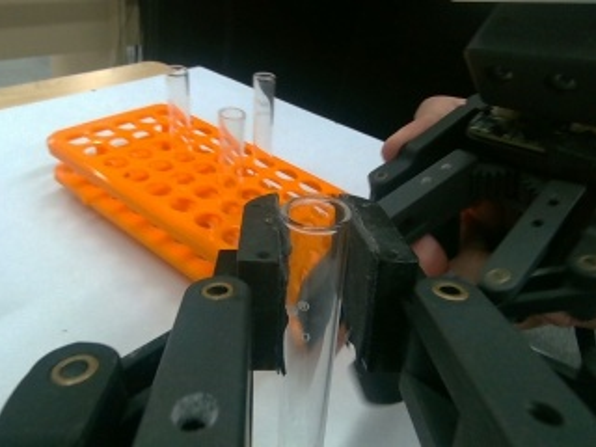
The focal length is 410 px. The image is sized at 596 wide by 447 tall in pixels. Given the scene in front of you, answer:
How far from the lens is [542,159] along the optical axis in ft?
0.454

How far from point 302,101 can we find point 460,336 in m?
1.271

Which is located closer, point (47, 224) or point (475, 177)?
point (475, 177)

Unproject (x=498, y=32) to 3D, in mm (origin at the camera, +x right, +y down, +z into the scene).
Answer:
(61, -59, 128)

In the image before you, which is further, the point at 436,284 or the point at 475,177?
the point at 475,177

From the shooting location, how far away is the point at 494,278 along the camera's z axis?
0.115 meters

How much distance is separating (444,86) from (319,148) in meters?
0.689

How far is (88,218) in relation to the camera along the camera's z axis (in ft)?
0.977

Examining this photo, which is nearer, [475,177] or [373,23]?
[475,177]

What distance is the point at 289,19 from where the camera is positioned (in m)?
1.189

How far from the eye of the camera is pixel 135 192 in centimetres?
25.6

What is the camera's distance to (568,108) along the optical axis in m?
0.128

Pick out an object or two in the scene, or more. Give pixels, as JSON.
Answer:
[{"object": "clear glass test tube", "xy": [311, 308]}]

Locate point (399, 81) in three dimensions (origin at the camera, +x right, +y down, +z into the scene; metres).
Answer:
(0.262, -0.371, 1.074)

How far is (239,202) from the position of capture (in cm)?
27.5

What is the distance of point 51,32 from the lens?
146.1 cm

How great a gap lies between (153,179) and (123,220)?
36mm

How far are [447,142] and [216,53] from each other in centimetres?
141.2
